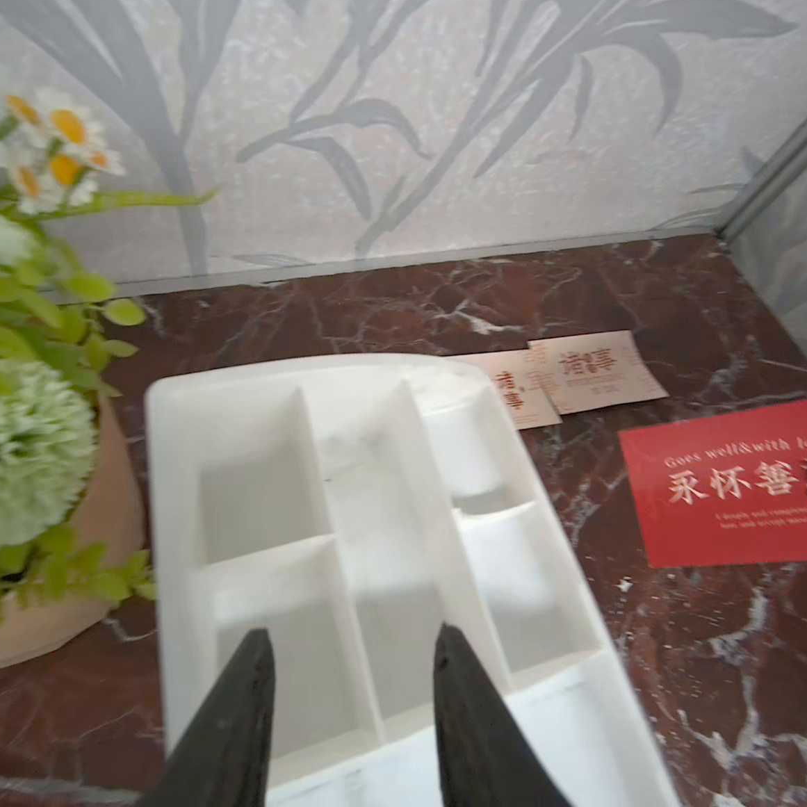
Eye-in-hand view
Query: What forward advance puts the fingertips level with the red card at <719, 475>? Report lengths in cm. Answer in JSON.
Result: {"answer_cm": 20}
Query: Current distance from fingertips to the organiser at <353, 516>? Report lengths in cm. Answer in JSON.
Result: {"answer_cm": 13}
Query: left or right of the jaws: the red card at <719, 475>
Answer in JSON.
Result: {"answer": "right"}
